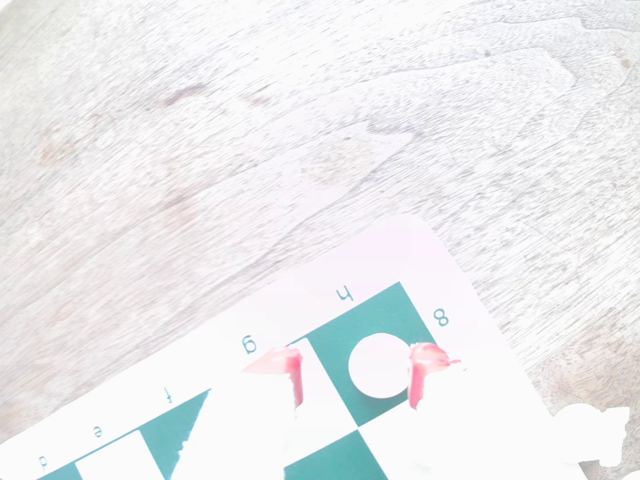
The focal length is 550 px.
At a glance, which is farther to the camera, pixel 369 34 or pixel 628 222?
pixel 369 34

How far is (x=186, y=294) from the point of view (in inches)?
7.96

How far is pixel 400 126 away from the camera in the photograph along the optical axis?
211 millimetres

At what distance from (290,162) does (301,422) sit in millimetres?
98

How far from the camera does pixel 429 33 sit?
22.3cm

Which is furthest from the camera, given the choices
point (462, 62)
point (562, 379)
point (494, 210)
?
point (462, 62)

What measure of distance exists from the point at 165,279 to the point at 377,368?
0.287 ft

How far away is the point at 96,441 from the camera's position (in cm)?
18.9

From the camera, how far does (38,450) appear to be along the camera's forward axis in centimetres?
19.1

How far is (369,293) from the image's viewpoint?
192mm

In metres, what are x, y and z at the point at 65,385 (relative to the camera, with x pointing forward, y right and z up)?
(0.199, -0.109, -0.060)

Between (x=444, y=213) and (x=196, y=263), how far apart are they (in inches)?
3.74

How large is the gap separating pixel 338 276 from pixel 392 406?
0.050 metres

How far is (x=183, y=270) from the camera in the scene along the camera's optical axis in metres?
0.205

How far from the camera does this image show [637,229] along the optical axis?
0.607 feet

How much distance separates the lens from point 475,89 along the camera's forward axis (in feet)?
0.694

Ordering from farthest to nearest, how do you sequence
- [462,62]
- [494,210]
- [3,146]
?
1. [3,146]
2. [462,62]
3. [494,210]

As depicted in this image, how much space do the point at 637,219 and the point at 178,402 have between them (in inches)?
7.52

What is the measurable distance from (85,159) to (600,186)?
8.78 inches

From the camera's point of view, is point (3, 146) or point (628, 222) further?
point (3, 146)

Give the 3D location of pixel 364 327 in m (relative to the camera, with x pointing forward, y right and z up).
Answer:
(0.189, 0.015, -0.030)

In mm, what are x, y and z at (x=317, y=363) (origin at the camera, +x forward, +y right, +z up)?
(187, -1, -43)

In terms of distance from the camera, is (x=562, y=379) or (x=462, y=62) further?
(x=462, y=62)
